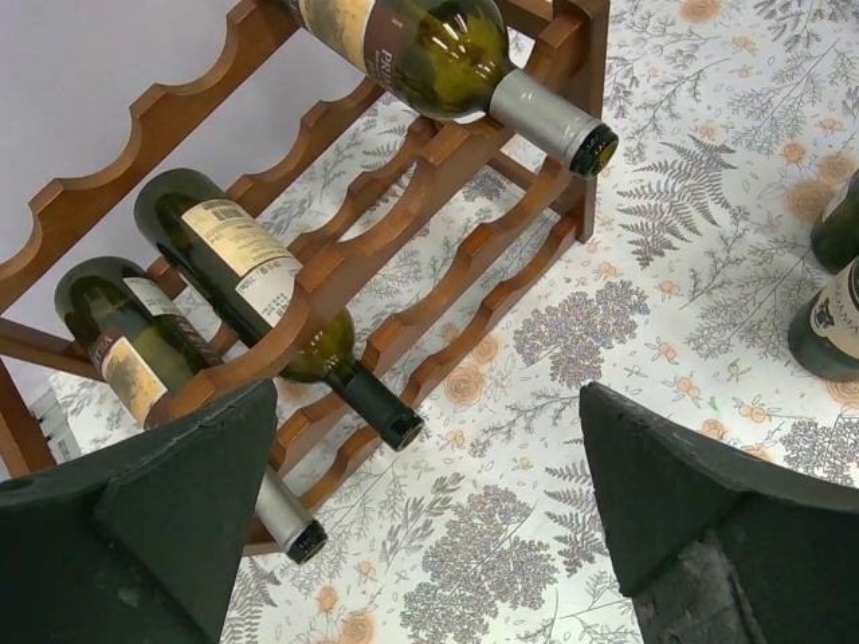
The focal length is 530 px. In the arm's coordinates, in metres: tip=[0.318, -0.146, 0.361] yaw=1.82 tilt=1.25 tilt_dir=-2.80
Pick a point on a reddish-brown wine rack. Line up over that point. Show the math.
Reddish-brown wine rack: at (568, 30)
Spot straight below the gripper: (527, 487)
Gap right in the picture: about 0.058 m
Gap up in the picture: about 0.224 m
Picture right, in the arm's axes = (cos(yaw), sin(yaw)) = (cos(1.82), sin(1.82)) = (-0.247, 0.969)
Picture up, in the arm's axes = (-sin(yaw), cos(yaw)) = (-0.969, -0.247)
Move = gap right * picture right + gap up * picture up = 0.058 * (-0.247, 0.969) + 0.224 * (-0.969, -0.247) = (-0.231, 0.001) m
New position = tip + move = (0.318, -0.146) + (-0.231, 0.001) = (0.087, -0.145) m
Distance to move = sqrt((-0.231)^2 + 0.001^2) = 0.231 m
Lined up before moving (within 0.02 m)? 0.231 >= 0.02, so no
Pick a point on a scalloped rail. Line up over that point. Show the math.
Scalloped rail: at (168, 113)
Spot straight below the gripper: (527, 487)
Gap right in the picture: about -0.218 m
Gap up in the picture: about 0.239 m
Picture right, in the arm's axes = (cos(yaw), sin(yaw)) = (cos(1.82), sin(1.82)) = (-0.247, 0.969)
Picture up, in the arm's axes = (-sin(yaw), cos(yaw)) = (-0.969, -0.247)
Move = gap right * picture right + gap up * picture up = -0.218 * (-0.247, 0.969) + 0.239 * (-0.969, -0.247) = (-0.178, -0.270) m
New position = tip + move = (0.318, -0.146) + (-0.178, -0.270) = (0.140, -0.416) m
Distance to move = sqrt((-0.178)^2 + (-0.270)^2) = 0.323 m
Lined up before moving (within 0.02 m)? 0.323 >= 0.02, so no
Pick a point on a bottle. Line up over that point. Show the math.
Bottle: at (148, 352)
Spot straight below the gripper: (527, 487)
Gap right in the picture: about -0.251 m
Gap up in the picture: about 0.083 m
Picture right, in the arm's axes = (cos(yaw), sin(yaw)) = (cos(1.82), sin(1.82)) = (-0.247, 0.969)
Picture up, in the arm's axes = (-sin(yaw), cos(yaw)) = (-0.969, -0.247)
Move = gap right * picture right + gap up * picture up = -0.251 * (-0.247, 0.969) + 0.083 * (-0.969, -0.247) = (-0.018, -0.264) m
New position = tip + move = (0.318, -0.146) + (-0.018, -0.264) = (0.300, -0.410) m
Distance to move = sqrt((-0.018)^2 + (-0.264)^2) = 0.265 m
Lined up before moving (within 0.02 m)? 0.265 >= 0.02, so no
